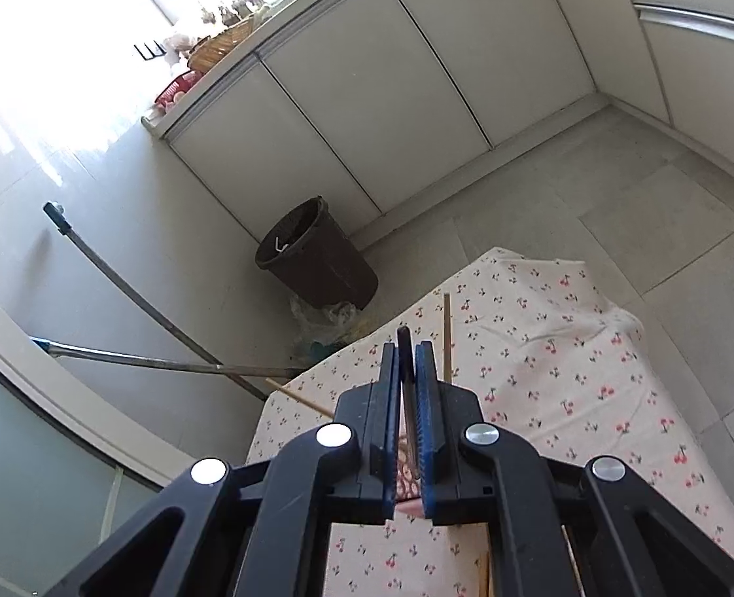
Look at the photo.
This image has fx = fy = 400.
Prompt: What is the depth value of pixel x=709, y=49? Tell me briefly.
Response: The camera sees pixel x=709, y=49 at a depth of 39.3 cm.

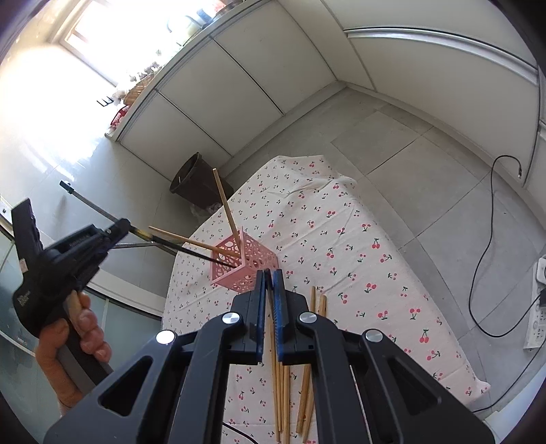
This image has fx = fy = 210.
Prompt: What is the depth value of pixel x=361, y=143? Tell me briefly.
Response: The camera sees pixel x=361, y=143 at a depth of 75.7 cm.

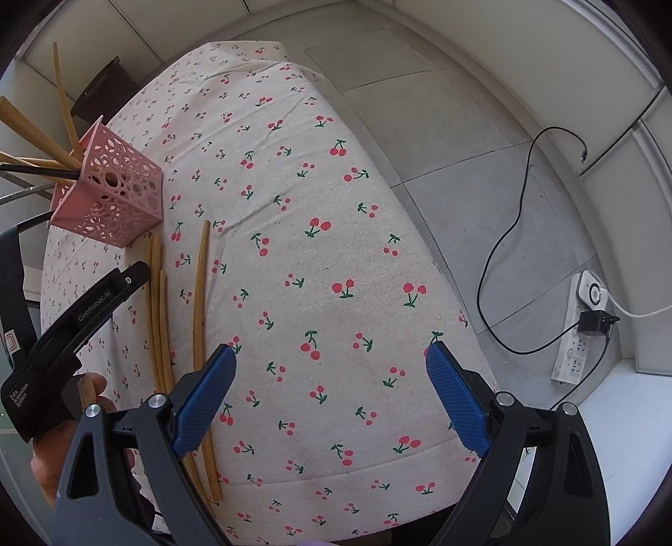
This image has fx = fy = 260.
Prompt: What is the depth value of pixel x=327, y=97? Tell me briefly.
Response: The camera sees pixel x=327, y=97 at a depth of 50.6 cm.

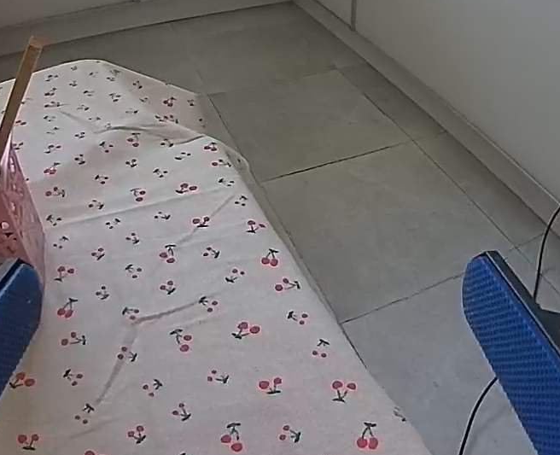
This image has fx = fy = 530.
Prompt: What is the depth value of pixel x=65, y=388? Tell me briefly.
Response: The camera sees pixel x=65, y=388 at a depth of 30.6 cm.

